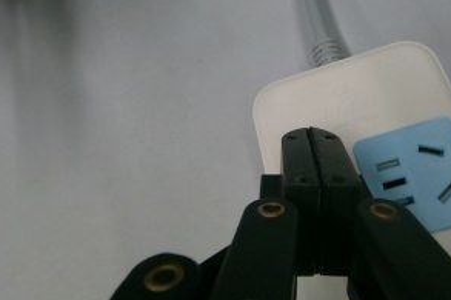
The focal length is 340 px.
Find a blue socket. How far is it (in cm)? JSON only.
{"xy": [424, 173], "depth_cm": 10.5}
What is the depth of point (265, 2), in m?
0.18
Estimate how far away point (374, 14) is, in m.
0.16
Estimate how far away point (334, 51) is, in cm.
13.8
